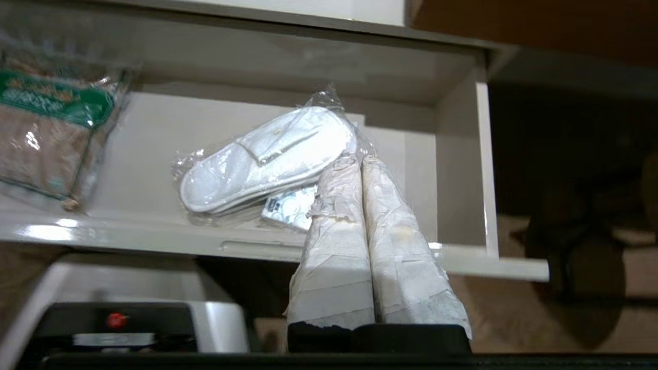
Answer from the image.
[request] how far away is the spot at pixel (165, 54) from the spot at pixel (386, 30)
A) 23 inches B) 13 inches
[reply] B
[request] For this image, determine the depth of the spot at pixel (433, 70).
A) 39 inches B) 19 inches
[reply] B
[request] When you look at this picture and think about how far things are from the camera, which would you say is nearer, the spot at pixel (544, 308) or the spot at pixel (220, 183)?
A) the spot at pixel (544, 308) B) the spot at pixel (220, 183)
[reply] B
